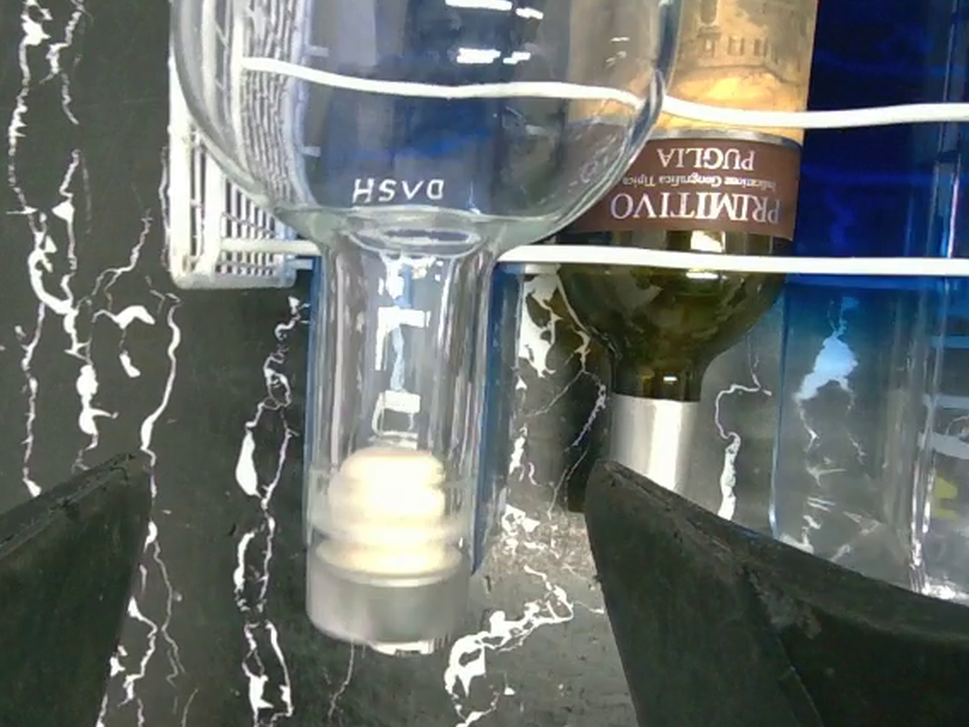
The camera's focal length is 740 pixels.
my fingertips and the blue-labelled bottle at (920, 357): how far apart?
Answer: 24.5 centimetres
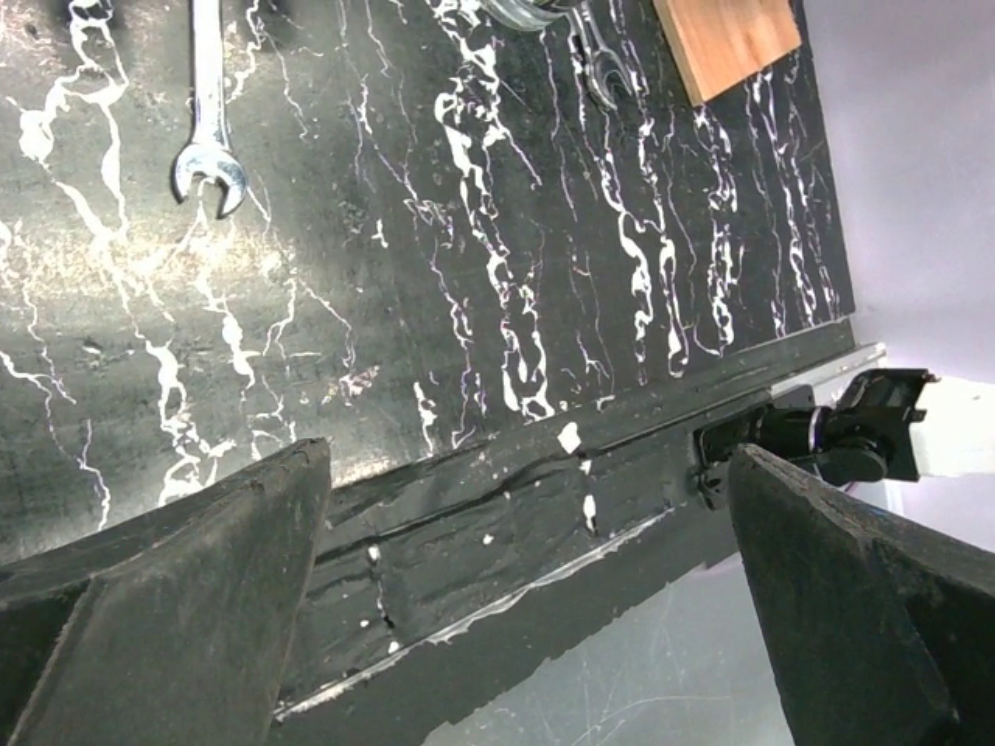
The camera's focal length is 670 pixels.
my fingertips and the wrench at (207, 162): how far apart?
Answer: 26.2 centimetres
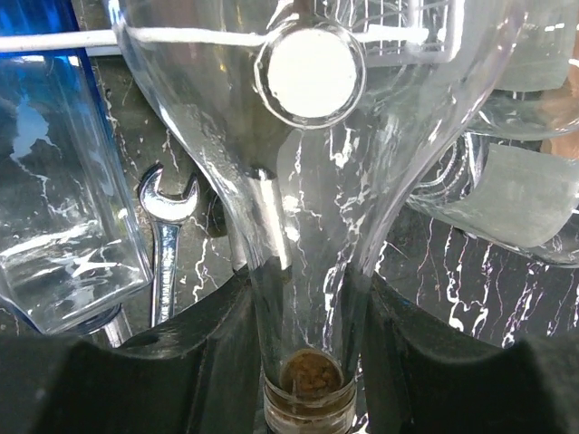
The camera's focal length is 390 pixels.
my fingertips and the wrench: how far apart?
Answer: 12.9 centimetres
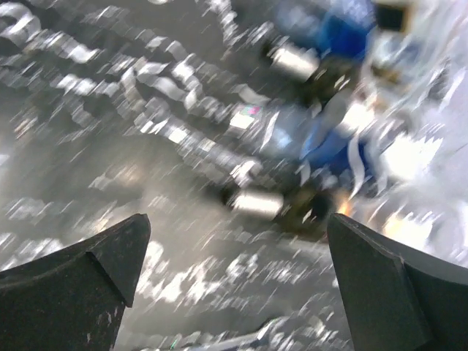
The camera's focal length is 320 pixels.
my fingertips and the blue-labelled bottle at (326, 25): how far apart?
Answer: 39.6 centimetres
